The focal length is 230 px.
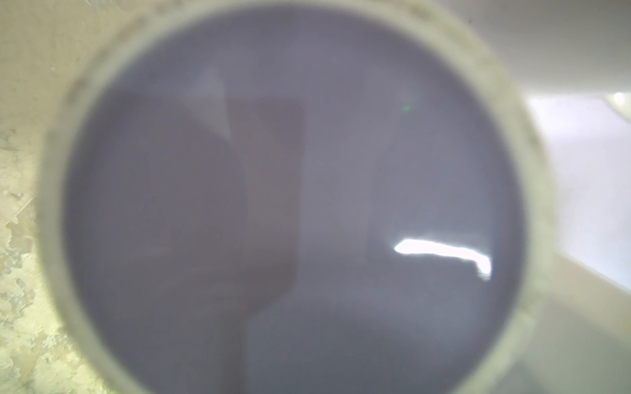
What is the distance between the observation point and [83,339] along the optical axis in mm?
149

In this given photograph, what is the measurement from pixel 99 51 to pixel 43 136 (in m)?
0.055

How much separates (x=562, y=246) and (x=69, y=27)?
0.271m

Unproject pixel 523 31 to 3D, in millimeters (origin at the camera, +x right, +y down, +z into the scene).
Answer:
(88, -67, 102)

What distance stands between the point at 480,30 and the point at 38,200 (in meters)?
0.242

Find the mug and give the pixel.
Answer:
(290, 203)

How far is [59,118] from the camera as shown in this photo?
0.109 m

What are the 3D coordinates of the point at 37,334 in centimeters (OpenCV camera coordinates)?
(-18.9, 8.8, 14.6)

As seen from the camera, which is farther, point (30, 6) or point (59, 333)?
point (59, 333)

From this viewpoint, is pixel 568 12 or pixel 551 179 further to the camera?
pixel 551 179

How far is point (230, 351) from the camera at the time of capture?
0.142 meters

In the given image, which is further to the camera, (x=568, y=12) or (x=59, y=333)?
(x=59, y=333)

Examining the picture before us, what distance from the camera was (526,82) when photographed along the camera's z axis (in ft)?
0.356

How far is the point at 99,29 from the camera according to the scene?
9.9cm

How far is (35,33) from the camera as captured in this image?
9.8cm

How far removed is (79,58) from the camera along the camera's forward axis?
0.334 ft

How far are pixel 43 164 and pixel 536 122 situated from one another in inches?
10.03

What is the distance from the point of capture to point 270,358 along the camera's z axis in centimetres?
13.7
